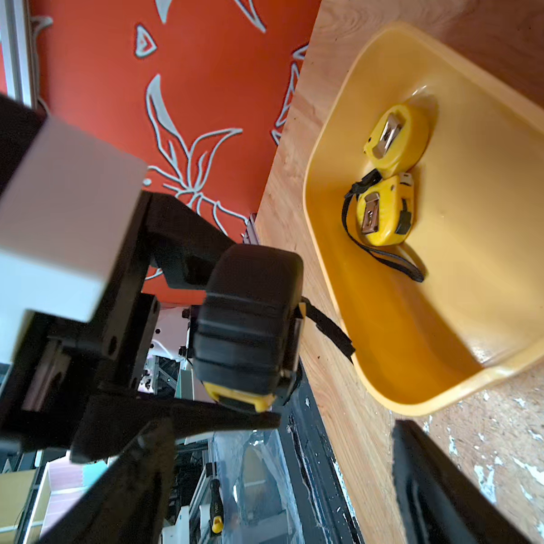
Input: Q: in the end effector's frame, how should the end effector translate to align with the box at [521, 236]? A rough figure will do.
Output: 14 centimetres to the right and 2 centimetres up, roughly.
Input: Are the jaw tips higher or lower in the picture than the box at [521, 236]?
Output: In the picture, the jaw tips appear lower than the box at [521, 236].
